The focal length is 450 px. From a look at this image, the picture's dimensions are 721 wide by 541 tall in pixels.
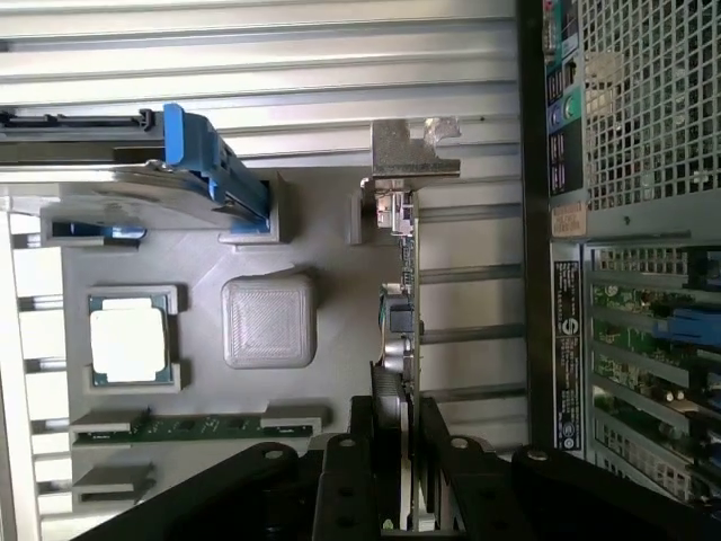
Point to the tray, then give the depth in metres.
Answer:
(326, 260), 0.279 metres

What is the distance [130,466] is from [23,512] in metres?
0.086

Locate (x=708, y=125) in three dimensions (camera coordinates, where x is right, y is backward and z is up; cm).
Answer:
(12.1, -15.2, 5.2)

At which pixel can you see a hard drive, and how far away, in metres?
(101, 186), 0.137 metres

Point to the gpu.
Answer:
(404, 282)

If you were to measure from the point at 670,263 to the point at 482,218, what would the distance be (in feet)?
0.413

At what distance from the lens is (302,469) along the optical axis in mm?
101

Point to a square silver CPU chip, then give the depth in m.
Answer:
(130,343), 0.258 m

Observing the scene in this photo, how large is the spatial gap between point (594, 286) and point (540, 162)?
0.270 feet

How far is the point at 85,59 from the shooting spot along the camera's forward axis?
0.899 feet

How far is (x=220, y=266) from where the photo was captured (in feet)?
0.905

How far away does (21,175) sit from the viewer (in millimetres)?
125

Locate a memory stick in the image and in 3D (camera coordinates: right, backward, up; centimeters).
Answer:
(190, 426), at (-10.1, -26.3, -9.0)

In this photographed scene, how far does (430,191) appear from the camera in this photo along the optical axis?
28.6 centimetres

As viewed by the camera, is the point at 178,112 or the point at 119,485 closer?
the point at 178,112

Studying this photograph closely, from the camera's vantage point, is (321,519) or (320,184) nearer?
(321,519)

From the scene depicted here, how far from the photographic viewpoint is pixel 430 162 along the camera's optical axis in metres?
0.121

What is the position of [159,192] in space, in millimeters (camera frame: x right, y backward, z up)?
(-66, -146, 28)

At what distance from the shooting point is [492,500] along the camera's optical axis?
0.079 metres

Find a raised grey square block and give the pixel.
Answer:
[267, 321]

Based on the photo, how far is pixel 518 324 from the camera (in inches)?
11.43

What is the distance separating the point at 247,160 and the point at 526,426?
0.823ft
